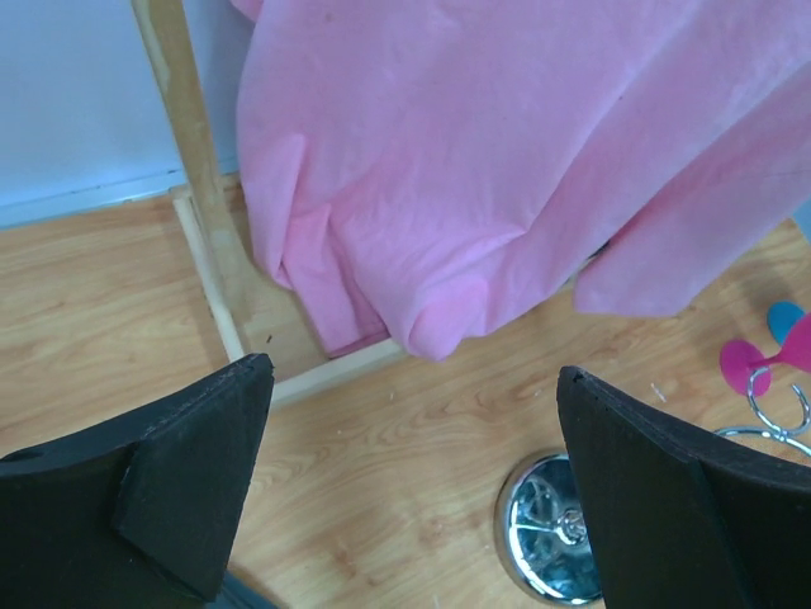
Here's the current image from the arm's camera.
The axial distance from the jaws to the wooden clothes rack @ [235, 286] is 20 cm.
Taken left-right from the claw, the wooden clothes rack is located 15 cm left.
